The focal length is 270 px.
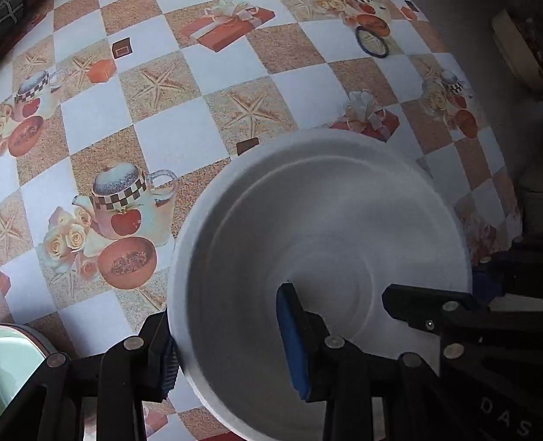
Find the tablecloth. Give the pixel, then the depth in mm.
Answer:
(163,137), 199 mm

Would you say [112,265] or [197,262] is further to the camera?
[112,265]

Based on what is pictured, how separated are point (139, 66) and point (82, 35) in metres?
0.10

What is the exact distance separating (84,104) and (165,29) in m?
0.11

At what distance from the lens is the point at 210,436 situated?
186 millimetres

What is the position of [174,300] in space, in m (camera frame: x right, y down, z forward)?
(-0.032, 0.026, 0.082)

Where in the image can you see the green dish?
(1, 364)

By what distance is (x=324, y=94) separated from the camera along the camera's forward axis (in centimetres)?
23.0

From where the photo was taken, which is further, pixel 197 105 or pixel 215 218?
pixel 197 105

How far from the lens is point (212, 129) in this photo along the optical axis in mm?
207

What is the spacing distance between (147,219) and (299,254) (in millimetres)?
131

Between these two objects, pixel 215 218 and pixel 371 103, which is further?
pixel 371 103

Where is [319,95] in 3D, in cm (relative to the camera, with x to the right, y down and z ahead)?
(4.7, -11.5, 22.8)

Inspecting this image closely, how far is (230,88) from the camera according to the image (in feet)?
0.70

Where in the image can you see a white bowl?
(322, 272)

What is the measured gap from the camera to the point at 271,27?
0.743ft

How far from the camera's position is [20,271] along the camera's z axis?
0.16m

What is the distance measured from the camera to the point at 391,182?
0.11 m

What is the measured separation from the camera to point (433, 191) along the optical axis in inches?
4.01

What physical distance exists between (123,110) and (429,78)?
351mm
